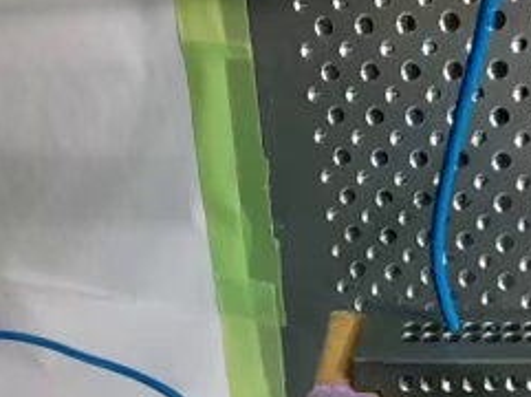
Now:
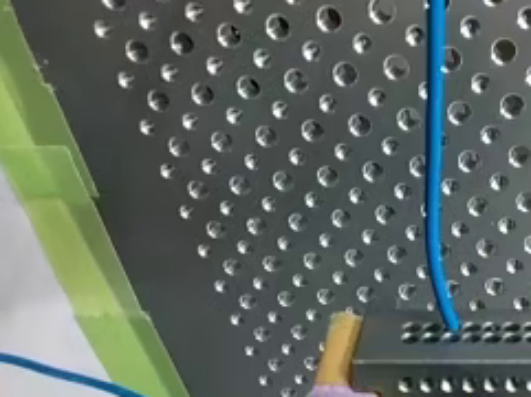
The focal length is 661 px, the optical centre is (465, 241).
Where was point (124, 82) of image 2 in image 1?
[335, 252]
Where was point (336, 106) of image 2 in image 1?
[493, 302]
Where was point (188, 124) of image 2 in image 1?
[373, 290]
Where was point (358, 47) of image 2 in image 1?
[522, 265]
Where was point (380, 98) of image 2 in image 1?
[529, 302]
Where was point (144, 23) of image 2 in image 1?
[364, 216]
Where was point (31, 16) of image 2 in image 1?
[281, 194]
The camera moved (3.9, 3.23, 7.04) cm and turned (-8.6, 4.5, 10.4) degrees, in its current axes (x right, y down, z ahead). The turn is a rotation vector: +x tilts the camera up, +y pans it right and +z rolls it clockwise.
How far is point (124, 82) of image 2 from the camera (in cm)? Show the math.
In image 1: (335, 252)
Lens distortion: small
With the camera's turn undone = (335, 252) rotated by (8.6, -4.5, -10.4) degrees = (274, 181)
Shift in x = 274 - 124 = 150 px
Pixels from centre = 274 - 465 = -191 px
Depth = (focal length × move right - pixels from centre × move ahead) / shift = (661 × 3.9 - (-191) × 7.04) / 150 = (2577.9 - (-1344.64)) / 150 = 3922.54 / 150 = 26.2 cm
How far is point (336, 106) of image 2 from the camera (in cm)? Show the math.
In image 1: (493, 302)
Lens distortion: small
With the camera's turn undone = (493, 302) rotated by (8.6, -4.5, -10.4) degrees = (443, 202)
Shift in x = 443 - 336 = 107 px
Pixels from centre = 443 - 465 = -22 px
Depth = (focal length × move right - pixels from centre × move ahead) / shift = (661 × 3.9 - (-22) × 7.04) / 107 = (2577.9 - (-154.88)) / 107 = 2732.78 / 107 = 25.5 cm
